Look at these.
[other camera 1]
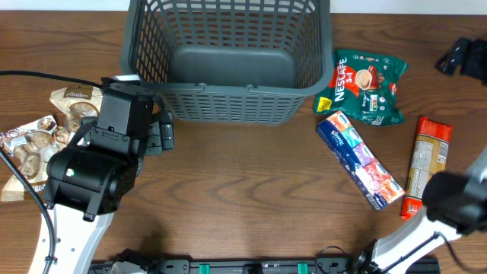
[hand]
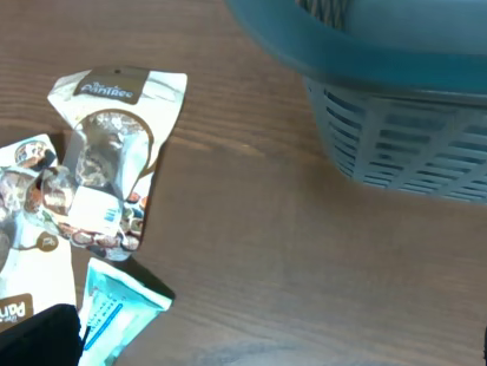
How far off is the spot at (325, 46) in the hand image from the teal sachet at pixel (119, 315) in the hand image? 31.6 centimeters
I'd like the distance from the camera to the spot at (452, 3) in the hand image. 38.3 centimeters
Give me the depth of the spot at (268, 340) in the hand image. 36.1 centimeters
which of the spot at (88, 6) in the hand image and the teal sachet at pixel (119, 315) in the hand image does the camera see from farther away The spot at (88, 6) in the hand image
